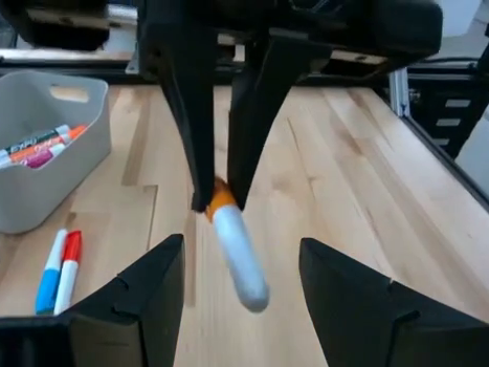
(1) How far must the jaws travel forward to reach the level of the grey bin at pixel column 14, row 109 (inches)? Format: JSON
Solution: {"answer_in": 13.4}
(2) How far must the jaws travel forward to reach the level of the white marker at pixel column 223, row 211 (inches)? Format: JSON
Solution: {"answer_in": 1.3}
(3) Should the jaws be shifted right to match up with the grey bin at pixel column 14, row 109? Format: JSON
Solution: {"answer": false}
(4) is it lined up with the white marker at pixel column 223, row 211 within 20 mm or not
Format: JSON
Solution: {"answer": true}
